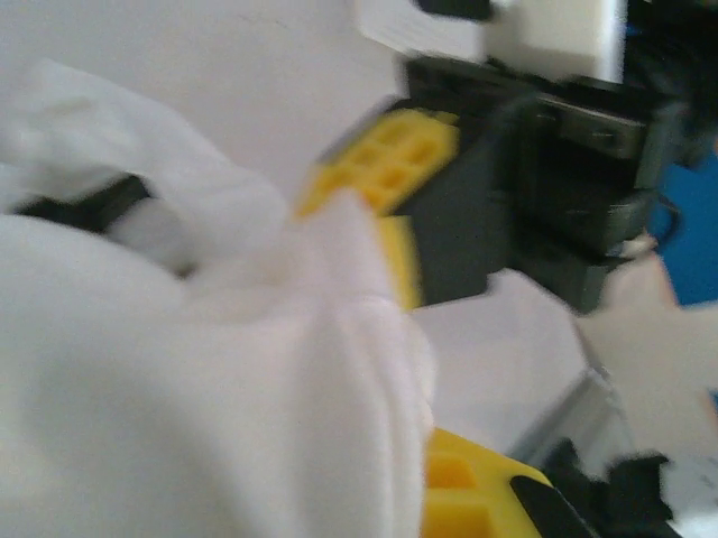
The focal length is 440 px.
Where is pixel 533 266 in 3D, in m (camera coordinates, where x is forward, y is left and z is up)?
(0.152, -0.060, 0.001)

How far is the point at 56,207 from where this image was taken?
0.723 feet

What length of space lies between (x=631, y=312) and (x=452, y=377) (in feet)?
1.327

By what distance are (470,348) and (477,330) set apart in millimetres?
27

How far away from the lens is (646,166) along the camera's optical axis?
0.115m

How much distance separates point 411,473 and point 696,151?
17.4 centimetres

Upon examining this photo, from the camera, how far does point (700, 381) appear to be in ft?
2.066

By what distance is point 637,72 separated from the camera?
153 mm

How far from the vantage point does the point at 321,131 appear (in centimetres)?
40.6

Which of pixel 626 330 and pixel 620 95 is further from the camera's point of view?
pixel 626 330

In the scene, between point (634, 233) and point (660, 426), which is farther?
point (660, 426)

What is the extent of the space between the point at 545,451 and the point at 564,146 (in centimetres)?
48.9

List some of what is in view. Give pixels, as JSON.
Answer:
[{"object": "white cloth", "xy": [191, 381]}]

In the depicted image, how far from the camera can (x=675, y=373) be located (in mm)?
648

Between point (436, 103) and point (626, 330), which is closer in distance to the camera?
point (436, 103)

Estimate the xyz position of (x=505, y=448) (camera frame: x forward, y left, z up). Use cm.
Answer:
(46.6, -15.5, -19.2)

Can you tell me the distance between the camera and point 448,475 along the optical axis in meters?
0.073

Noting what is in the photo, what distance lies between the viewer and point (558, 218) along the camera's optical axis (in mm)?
137
